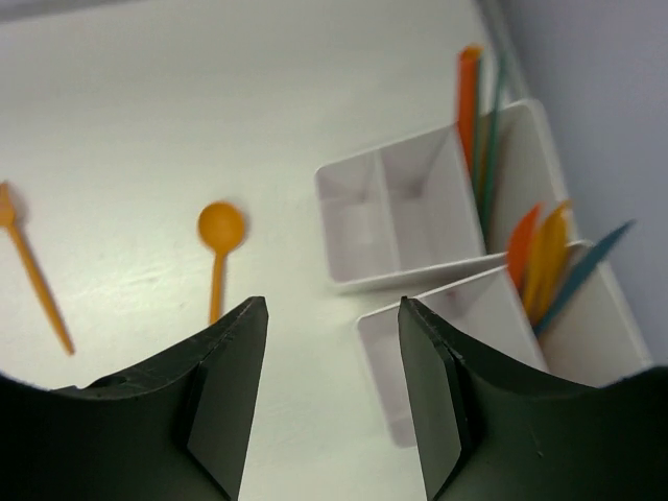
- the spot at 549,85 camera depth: 42cm.
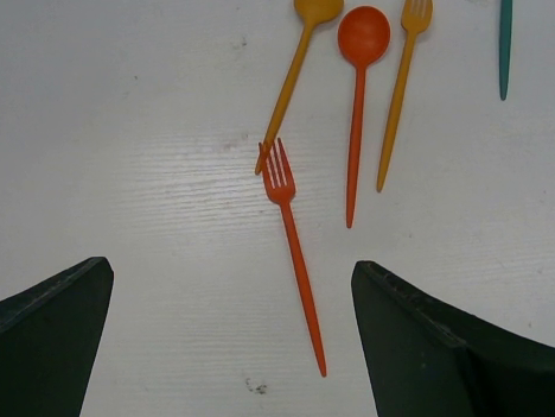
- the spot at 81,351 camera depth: 12cm.
